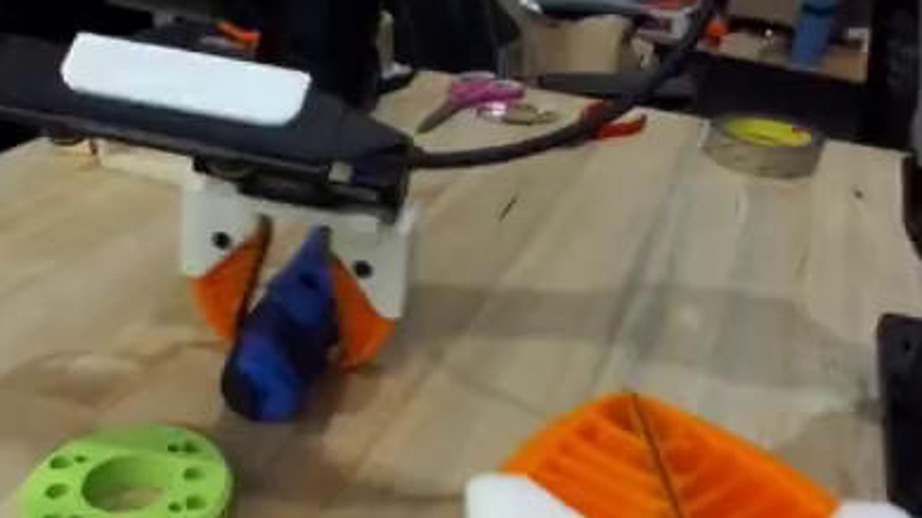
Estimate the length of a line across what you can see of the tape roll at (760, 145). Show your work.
True size ~ 10.2 cm
Opposite edges: (707, 137), (819, 155)
Size in pixels = sqrt((819 - 707)**2 + (155 - 137)**2) = 113 px
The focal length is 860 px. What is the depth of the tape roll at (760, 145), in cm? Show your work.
Depth = focal length * true size / size in pixels = 860 * 10.2 / 113 = 77.6 cm
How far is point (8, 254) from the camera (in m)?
0.585
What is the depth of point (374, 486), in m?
0.413
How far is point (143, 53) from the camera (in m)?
0.292
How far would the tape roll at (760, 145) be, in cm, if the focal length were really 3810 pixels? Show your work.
Depth = focal length * true size / size in pixels = 3810 * 10.2 / 113 = 343.9 cm
